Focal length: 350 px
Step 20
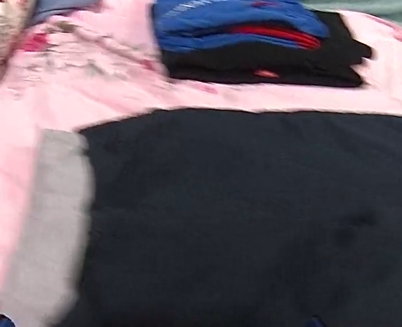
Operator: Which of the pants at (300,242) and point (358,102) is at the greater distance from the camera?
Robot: point (358,102)
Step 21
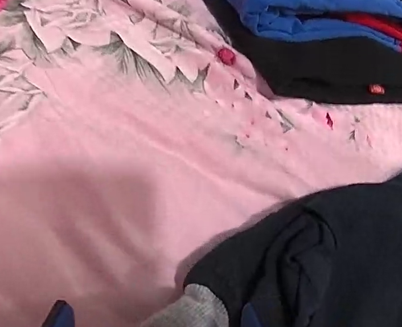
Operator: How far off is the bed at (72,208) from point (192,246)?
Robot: 6.2 cm
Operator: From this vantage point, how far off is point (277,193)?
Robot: 20.2 cm
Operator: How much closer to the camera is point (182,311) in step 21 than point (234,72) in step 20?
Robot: 30.1 cm
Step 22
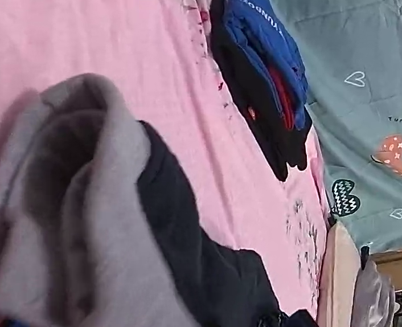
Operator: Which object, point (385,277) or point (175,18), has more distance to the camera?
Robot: point (385,277)
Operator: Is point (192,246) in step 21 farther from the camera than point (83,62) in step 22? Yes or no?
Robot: no
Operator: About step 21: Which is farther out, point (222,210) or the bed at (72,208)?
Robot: point (222,210)
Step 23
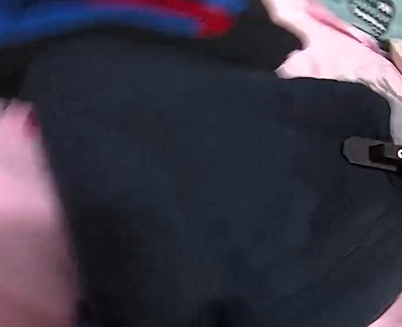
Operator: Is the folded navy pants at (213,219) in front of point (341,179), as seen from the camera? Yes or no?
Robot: yes
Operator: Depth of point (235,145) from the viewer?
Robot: 15.2 cm
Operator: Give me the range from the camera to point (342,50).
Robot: 51.3 cm
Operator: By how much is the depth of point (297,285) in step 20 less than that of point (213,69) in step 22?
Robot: 20.2 cm
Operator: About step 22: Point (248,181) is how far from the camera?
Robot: 43.6 cm
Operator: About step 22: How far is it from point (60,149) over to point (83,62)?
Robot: 8.8 cm
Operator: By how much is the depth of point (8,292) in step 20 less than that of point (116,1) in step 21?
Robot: 8.2 cm
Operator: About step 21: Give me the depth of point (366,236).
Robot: 18.3 cm
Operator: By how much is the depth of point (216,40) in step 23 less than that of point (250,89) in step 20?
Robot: 17.0 cm
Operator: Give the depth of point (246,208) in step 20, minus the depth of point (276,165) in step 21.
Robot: 4.3 cm
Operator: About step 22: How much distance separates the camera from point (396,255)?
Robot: 132.4 cm
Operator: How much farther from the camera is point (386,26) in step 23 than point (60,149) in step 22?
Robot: 57.9 cm
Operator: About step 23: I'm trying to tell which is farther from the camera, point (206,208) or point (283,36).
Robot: point (283,36)
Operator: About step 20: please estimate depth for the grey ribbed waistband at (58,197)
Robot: 23.5 cm
